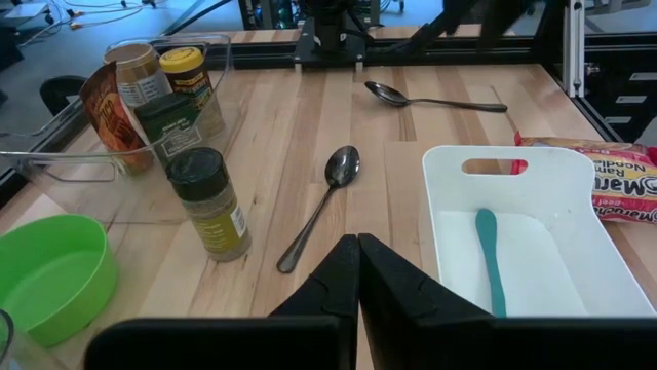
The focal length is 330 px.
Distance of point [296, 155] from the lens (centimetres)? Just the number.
42.5
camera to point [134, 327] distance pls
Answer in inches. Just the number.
1.4
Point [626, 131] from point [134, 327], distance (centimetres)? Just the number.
83.3
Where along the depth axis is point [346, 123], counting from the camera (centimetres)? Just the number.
46.9
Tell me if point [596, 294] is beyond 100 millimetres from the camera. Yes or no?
Yes.
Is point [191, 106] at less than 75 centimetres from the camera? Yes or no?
Yes.
